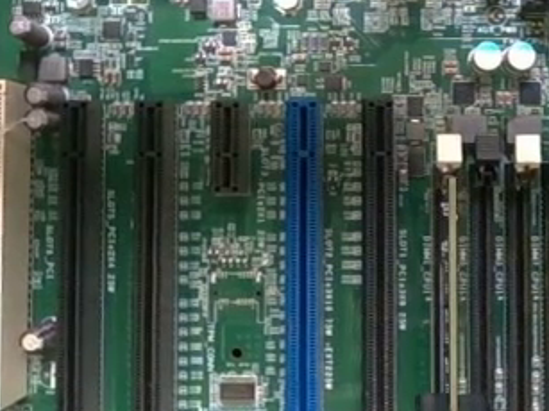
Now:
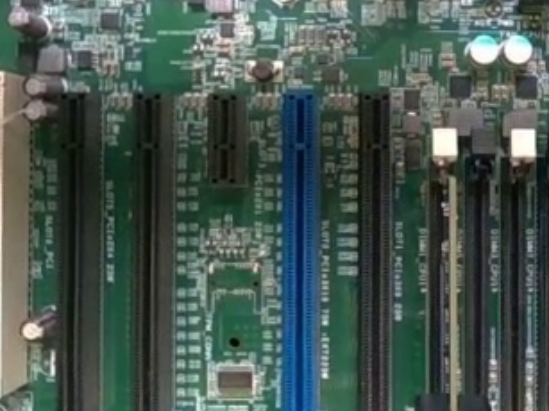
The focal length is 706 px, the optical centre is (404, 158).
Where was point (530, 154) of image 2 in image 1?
[535, 160]
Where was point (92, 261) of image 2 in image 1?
[92, 271]
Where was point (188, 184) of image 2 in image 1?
[191, 193]
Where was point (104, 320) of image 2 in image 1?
[105, 331]
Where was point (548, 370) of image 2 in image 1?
out of view
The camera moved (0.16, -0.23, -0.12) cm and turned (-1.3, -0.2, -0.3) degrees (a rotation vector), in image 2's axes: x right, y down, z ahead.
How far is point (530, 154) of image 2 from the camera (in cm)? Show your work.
Match in image 1: (535, 160)
Lens distortion: small
Without the rotation = (535, 160) rotated by (1.3, 0.2, 0.3) degrees = (538, 145)
Shift in y = 145 − 154 = -9 px, too small to triangulate
Depth ≈ 18.2 cm
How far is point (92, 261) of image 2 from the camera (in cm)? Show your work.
Match in image 1: (92, 271)
Lens distortion: small
Without the rotation = (92, 271) rotated by (1.3, 0.2, 0.3) degrees = (95, 253)
Shift in y = 253 − 261 = -8 px, too small to triangulate
Depth ≈ 19.7 cm
